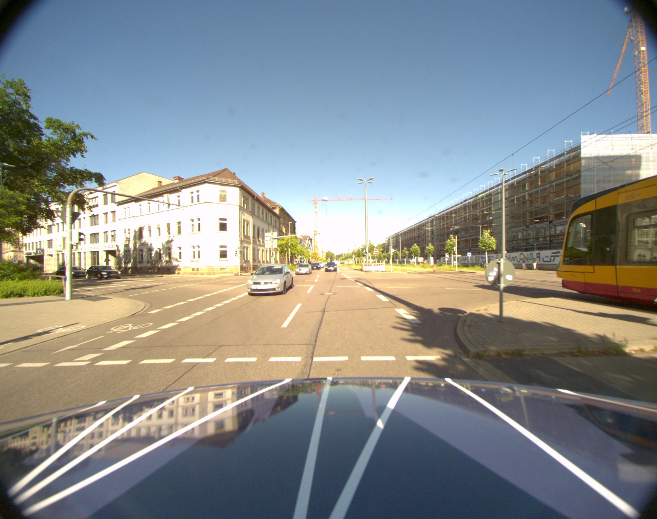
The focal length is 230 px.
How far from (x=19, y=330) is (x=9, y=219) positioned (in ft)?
36.6

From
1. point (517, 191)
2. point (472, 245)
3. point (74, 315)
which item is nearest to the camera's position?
point (74, 315)

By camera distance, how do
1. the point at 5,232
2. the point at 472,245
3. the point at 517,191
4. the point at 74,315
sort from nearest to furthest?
the point at 74,315
the point at 5,232
the point at 517,191
the point at 472,245

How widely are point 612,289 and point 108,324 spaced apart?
46.7 feet

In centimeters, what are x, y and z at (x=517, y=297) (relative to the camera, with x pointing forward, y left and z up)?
(923, -750, -140)

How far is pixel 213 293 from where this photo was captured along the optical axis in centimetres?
1272

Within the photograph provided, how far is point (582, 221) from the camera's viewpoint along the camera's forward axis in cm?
692

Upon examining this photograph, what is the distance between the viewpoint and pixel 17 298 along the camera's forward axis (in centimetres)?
1101

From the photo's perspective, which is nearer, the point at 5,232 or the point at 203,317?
the point at 203,317

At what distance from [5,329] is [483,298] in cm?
1535

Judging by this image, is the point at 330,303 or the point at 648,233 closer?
the point at 648,233

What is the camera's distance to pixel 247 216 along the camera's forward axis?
3405 centimetres

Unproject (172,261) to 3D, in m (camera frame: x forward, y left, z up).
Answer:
(33.37, 22.73, 0.02)

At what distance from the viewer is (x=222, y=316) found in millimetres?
7493

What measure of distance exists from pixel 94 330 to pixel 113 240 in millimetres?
48401

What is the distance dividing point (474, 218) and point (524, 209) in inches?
546

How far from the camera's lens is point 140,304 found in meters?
9.76

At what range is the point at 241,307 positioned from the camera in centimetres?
885

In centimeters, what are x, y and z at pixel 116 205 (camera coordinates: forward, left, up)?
(4024, 3711, 986)

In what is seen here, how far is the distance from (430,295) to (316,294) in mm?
5220

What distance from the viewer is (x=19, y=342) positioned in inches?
212

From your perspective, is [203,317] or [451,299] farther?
[451,299]

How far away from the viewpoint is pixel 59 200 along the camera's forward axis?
18.6 m
